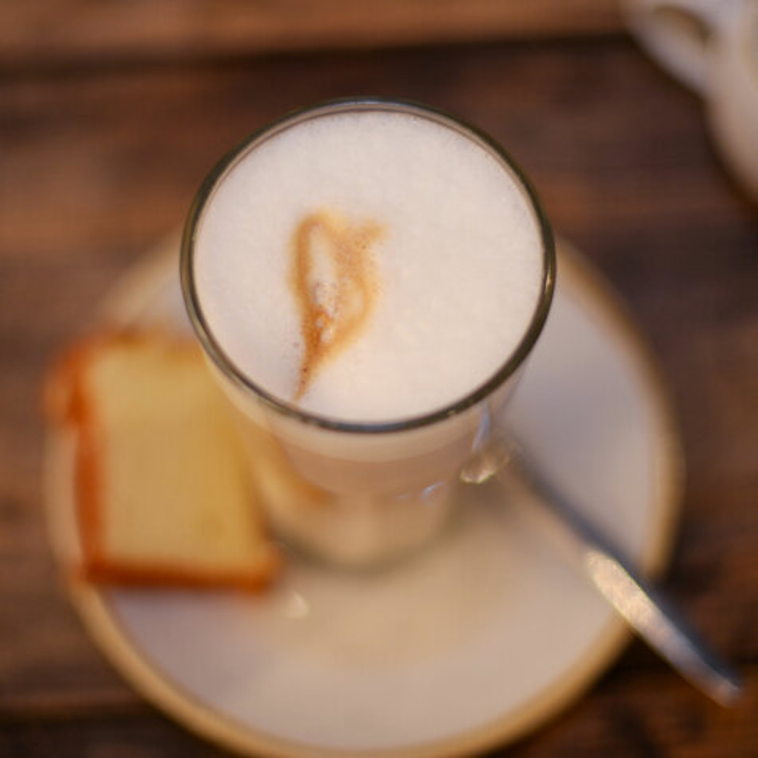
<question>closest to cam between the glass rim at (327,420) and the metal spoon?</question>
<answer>the glass rim</answer>
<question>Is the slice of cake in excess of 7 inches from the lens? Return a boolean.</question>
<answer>true</answer>
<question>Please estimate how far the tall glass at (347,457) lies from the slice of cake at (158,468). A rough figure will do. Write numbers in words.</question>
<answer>four inches</answer>
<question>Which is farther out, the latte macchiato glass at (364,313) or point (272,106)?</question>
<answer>point (272,106)</answer>
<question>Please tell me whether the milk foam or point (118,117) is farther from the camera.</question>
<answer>point (118,117)</answer>
